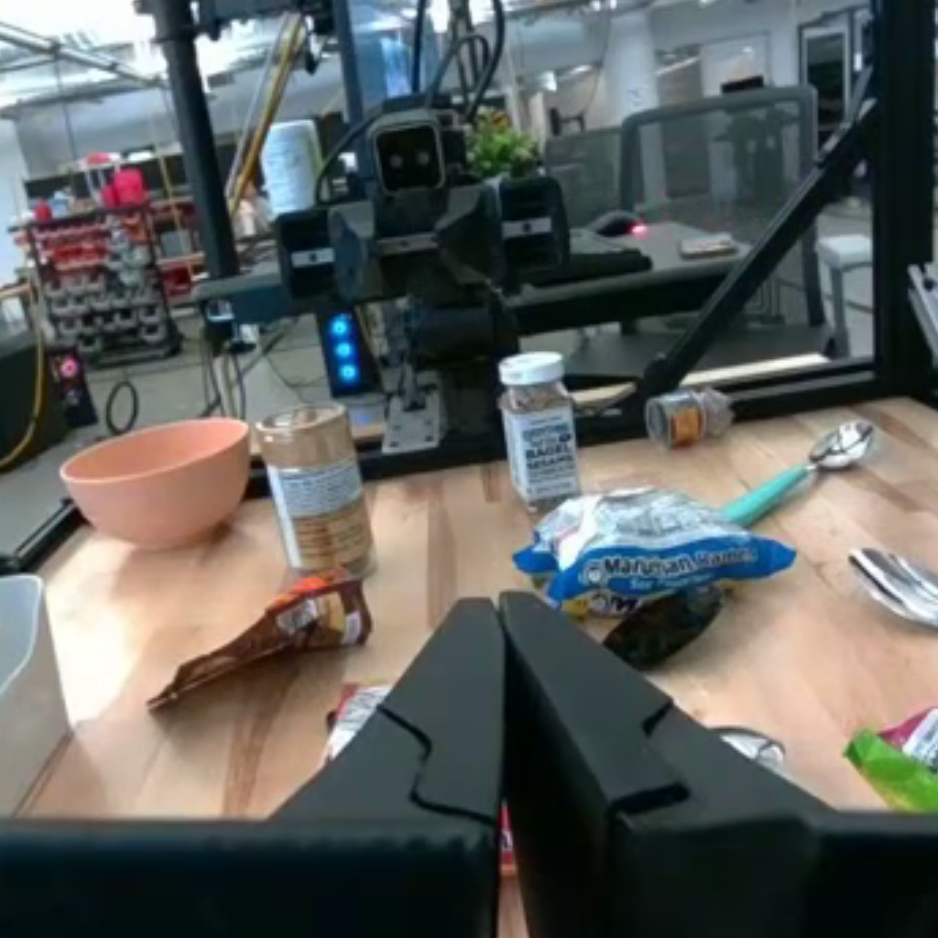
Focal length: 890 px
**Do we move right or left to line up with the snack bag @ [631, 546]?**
Right, that's it.

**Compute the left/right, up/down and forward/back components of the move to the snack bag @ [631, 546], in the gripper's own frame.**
Go 3.9 inches to the right, 5.1 inches down and 12.2 inches forward.

